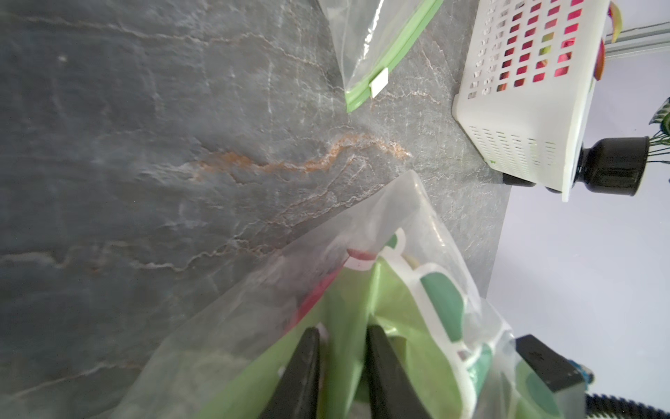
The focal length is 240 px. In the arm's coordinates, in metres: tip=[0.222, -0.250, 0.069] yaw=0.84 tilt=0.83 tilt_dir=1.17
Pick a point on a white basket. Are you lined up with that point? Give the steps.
White basket: at (522, 103)
Where the gripper would land if lowered vertically: (267, 286)
Error right in the picture ≈ 0.209 m
Error up in the picture ≈ 0.105 m
Picture right, in the arm's axes = (cos(yaw), sin(yaw)) = (cos(0.84), sin(0.84)) = (0.667, 0.745)
Picture up, in the arm's axes = (-sin(yaw), cos(yaw)) = (-0.745, 0.667)
Move = error right * picture right + error up * picture up = 0.209 * (0.667, 0.745) + 0.105 * (-0.745, 0.667) = (0.061, 0.226) m
Goal = tip + move = (0.222, -0.250) + (0.061, 0.226) = (0.283, -0.024) m
Length of the move = sqrt(0.061^2 + 0.226^2) = 0.234 m
Lined up (within 0.02 m)? 0.234 >= 0.02, so no
